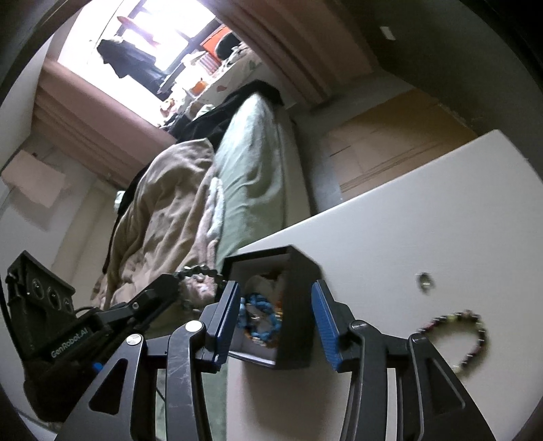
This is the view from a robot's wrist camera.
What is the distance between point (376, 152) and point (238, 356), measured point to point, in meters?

0.919 m.

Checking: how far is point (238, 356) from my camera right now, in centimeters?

16.8 cm.

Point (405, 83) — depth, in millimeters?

820 mm.

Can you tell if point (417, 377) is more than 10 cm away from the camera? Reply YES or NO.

NO.

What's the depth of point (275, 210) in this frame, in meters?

0.539 m.

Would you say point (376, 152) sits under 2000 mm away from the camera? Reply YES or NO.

YES.

